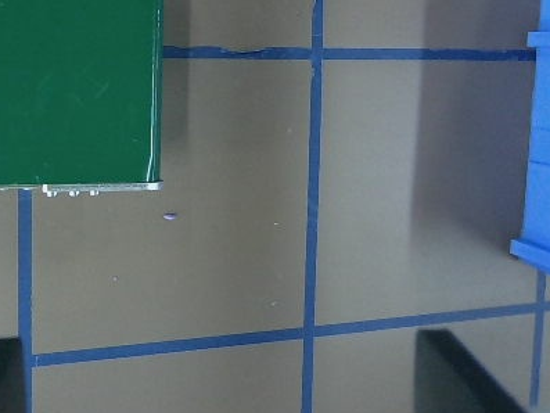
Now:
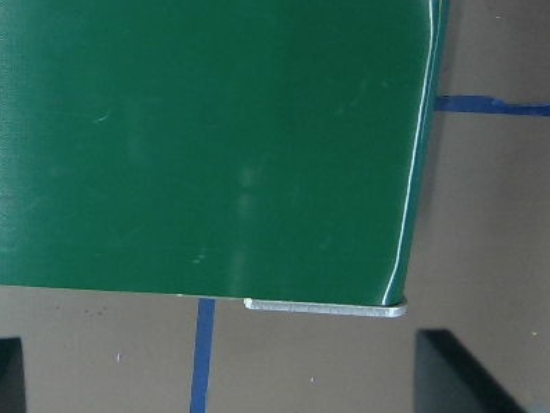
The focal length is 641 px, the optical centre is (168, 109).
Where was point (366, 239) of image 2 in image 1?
[126, 132]
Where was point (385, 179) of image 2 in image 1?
[135, 88]
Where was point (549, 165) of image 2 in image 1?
[266, 94]
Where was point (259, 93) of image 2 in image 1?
[39, 30]
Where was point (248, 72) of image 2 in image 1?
[30, 15]
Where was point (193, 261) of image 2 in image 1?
[0, 157]
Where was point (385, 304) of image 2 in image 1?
[146, 180]
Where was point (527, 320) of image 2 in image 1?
[268, 214]
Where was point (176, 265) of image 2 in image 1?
out of view
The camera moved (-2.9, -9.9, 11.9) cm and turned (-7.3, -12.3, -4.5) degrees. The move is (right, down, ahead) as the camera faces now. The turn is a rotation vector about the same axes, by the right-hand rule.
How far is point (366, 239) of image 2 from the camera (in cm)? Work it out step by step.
In image 1: (126, 132)
Lens distortion: small
Without the rotation = (126, 132) rotated by (7.3, 12.3, 4.5) degrees = (266, 52)
Shift in y = 52 - 239 = -187 px
Pixels from centre = 52 - 109 = -57 px
Depth = (focal length · move down - pixels from centre · move ahead) / shift = (641 · (-9.9) - (-57) · 11.9) / (-187) = (-6345.9 - (-678.3)) / (-187) = -5667.6 / (-187) = 30.3 cm
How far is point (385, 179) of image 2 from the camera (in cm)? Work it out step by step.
In image 1: (135, 88)
Lens distortion: small
Without the rotation = (135, 88) rotated by (7.3, 12.3, 4.5) degrees = (279, 7)
Shift in y = 7 - 179 = -172 px
Pixels from centre = 7 - 109 = -102 px
Depth = (focal length · move down - pixels from centre · move ahead) / shift = (641 · (-9.9) - (-102) · 11.9) / (-172) = (-6345.9 - (-1213.8)) / (-172) = -5132.1 / (-172) = 29.8 cm
